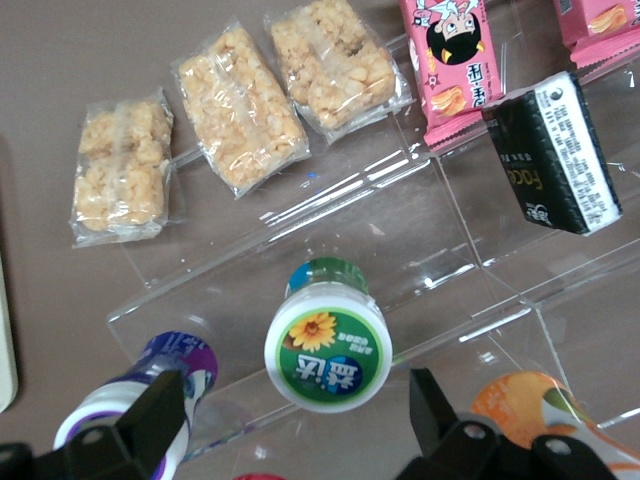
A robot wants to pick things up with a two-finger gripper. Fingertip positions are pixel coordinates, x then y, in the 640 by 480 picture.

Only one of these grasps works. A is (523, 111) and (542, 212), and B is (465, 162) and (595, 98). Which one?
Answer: B

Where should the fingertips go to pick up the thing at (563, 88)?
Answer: [[476, 179], [603, 136]]

